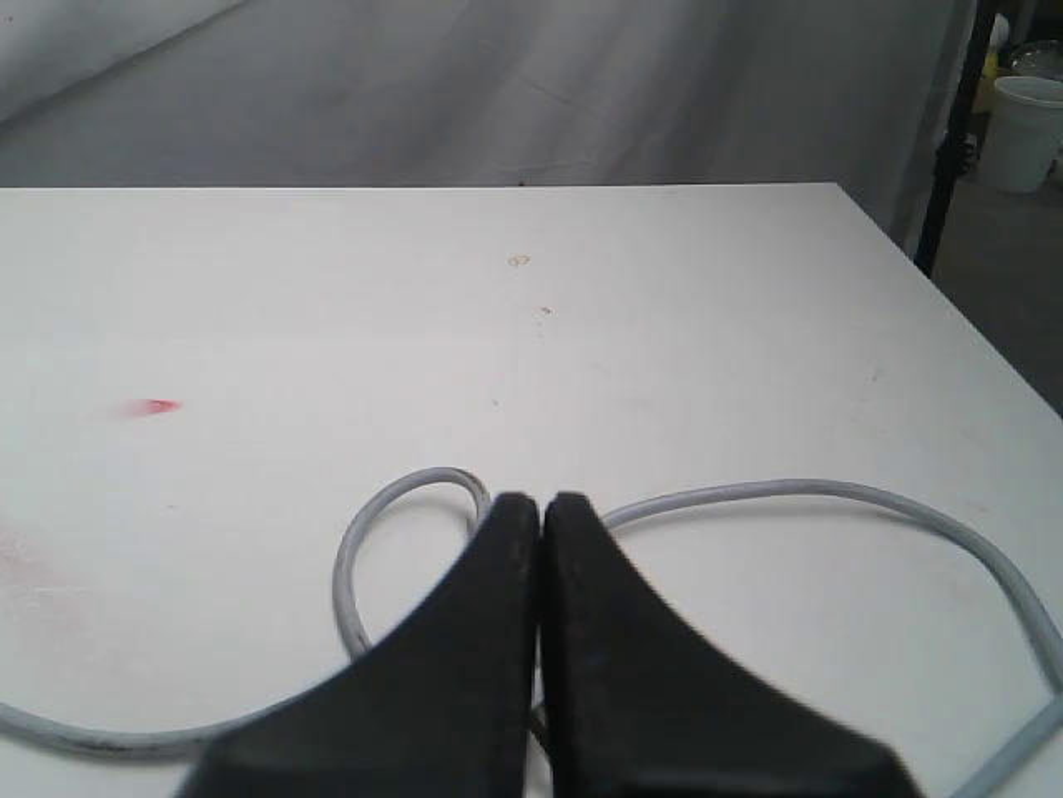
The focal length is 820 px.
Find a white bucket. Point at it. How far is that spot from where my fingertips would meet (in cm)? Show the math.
Where the fingertips would meet: at (540, 594), depth ≈ 12.0 cm
White bucket: at (1023, 137), depth ≈ 234.6 cm
Ahead = object depth - fingertip depth = 234.6 - 12.0 = 222.6 cm
Right of the fingertips ≈ 140.2 cm
Down from the fingertips ≈ -67.7 cm
Distance = √(ahead² + right² + down²) = √(222.6² + 140.2² + (-67.7)²) = 271.6 cm
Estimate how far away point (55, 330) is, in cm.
47.9
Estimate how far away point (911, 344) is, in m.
0.494
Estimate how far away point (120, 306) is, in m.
0.504
